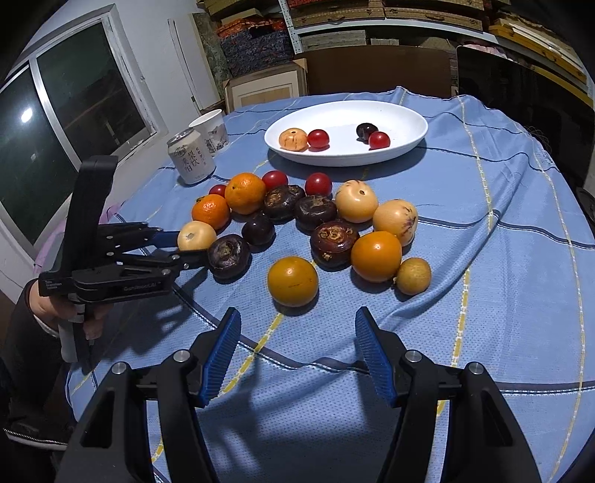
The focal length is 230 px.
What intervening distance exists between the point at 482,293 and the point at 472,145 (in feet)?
0.928

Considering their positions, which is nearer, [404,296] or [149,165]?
[404,296]

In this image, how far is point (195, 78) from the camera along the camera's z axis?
111.0 centimetres

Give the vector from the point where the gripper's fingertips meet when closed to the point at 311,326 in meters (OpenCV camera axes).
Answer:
(0.008, 0.017, 0.033)

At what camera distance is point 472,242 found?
0.148 meters

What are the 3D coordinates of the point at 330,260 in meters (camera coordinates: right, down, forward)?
(0.025, 0.006, 0.179)

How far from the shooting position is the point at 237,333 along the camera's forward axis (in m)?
0.108

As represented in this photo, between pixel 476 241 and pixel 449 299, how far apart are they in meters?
0.056

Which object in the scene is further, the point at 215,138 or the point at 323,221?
the point at 215,138

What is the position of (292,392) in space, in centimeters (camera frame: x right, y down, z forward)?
(-0.4, 8.4, 12.0)

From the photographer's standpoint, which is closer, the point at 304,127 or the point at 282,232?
the point at 282,232

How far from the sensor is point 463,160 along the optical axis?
0.243m

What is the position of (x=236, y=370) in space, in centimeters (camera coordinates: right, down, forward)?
(-4.6, 8.7, 14.9)

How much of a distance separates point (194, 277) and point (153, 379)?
0.543 feet

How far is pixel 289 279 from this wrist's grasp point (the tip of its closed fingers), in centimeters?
3.4

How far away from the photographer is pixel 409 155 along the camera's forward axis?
0.889ft

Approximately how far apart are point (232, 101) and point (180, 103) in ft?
1.250

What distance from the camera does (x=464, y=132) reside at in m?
0.292

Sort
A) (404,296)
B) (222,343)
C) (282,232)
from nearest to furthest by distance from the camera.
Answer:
1. (222,343)
2. (404,296)
3. (282,232)

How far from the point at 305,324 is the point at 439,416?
0.388ft

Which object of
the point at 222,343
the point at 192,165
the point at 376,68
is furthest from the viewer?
the point at 376,68

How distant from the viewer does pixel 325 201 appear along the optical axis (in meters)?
0.214

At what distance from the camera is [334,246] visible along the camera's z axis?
17.8 centimetres

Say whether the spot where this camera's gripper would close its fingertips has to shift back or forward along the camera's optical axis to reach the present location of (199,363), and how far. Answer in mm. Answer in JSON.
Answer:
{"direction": "back", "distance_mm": 57}

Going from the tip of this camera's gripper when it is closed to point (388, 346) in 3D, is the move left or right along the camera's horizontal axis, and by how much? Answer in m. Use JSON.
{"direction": "right", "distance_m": 0.035}

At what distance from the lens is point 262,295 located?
188 mm

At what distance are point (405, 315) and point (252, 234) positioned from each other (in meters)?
0.150
